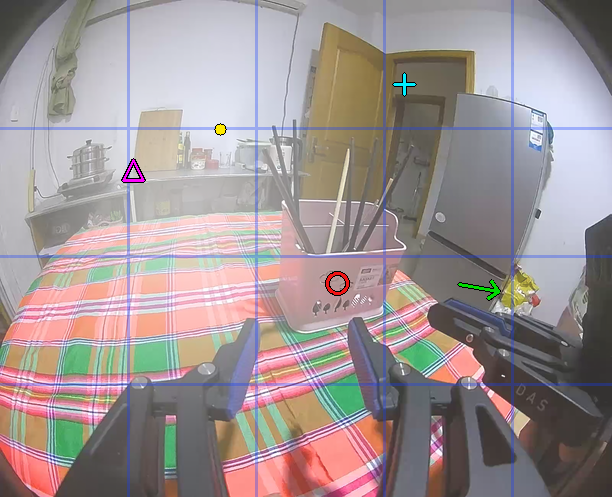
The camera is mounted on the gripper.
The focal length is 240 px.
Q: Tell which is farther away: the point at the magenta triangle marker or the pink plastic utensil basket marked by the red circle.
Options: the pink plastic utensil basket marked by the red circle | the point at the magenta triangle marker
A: the point at the magenta triangle marker
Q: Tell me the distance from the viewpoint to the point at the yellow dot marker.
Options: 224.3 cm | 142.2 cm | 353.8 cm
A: 142.2 cm
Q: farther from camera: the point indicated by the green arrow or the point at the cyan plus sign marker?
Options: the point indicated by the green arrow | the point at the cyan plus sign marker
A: the point at the cyan plus sign marker
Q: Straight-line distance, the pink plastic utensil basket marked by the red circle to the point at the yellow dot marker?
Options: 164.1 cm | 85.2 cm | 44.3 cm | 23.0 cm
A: 164.1 cm
